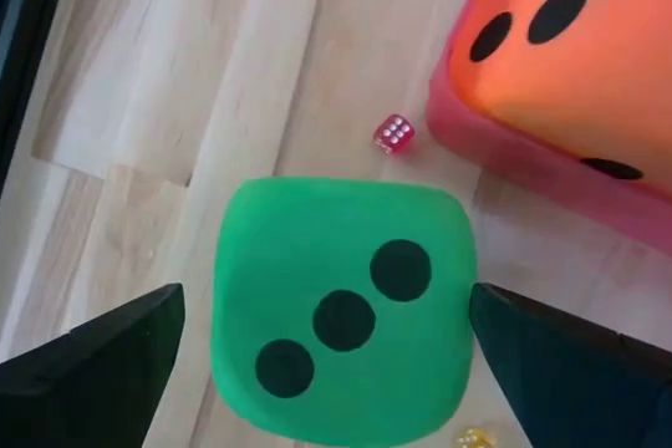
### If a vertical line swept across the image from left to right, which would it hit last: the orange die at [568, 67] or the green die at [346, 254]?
the orange die

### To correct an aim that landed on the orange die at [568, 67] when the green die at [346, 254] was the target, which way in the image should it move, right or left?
left

